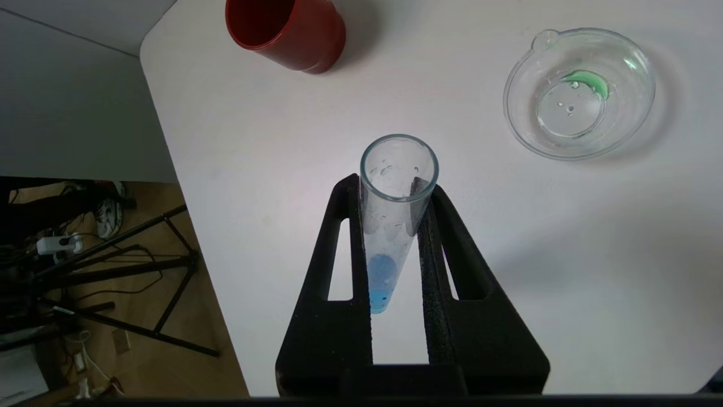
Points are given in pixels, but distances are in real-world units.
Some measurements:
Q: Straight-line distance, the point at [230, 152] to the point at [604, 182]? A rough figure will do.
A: Best guess: 39 cm.
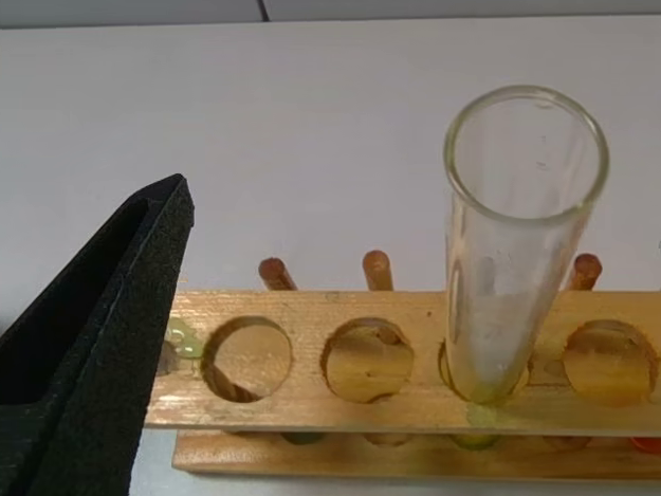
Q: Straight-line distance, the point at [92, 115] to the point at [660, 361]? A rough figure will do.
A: Best guess: 29 cm.
